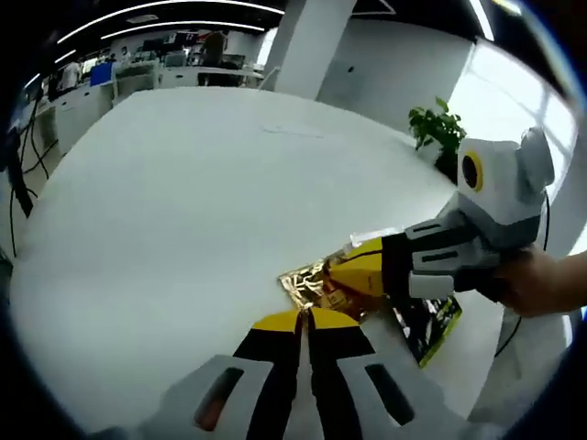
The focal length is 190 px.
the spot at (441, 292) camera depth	91 mm.
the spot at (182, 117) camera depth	325 mm.
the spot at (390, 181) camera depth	369 mm.
